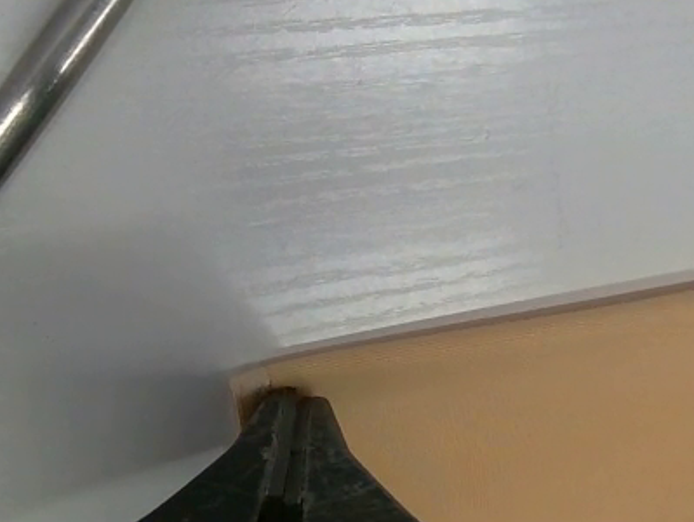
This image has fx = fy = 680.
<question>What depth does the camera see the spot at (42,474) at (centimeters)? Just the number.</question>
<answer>13.3</answer>
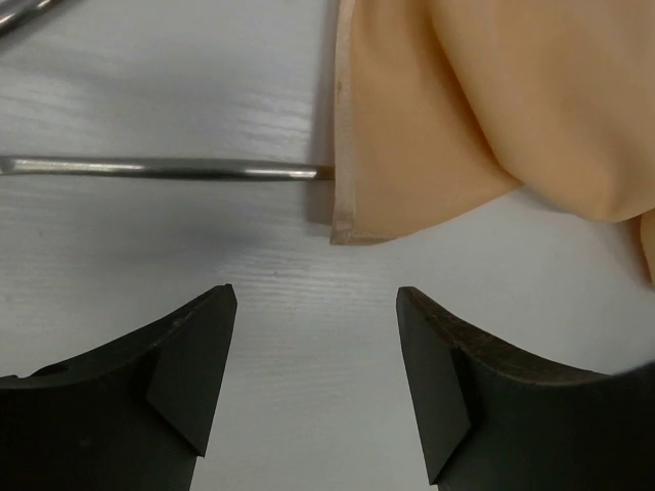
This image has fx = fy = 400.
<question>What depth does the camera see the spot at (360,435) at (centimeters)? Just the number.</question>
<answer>24.3</answer>
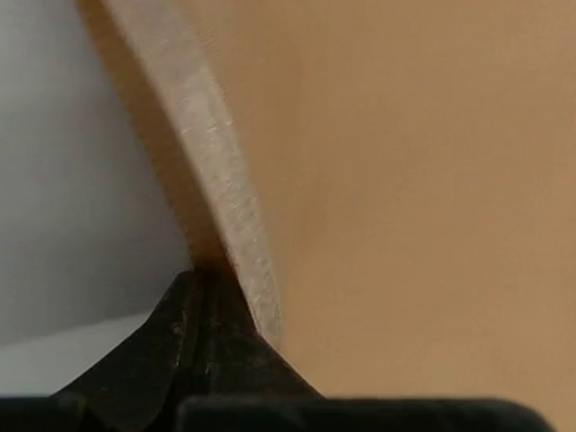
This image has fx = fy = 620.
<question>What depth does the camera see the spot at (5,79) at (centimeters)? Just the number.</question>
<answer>11.0</answer>
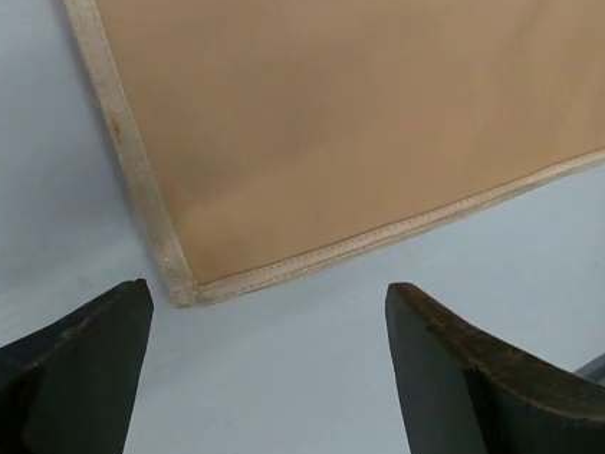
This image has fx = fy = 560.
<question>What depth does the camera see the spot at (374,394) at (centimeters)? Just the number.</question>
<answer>26.2</answer>
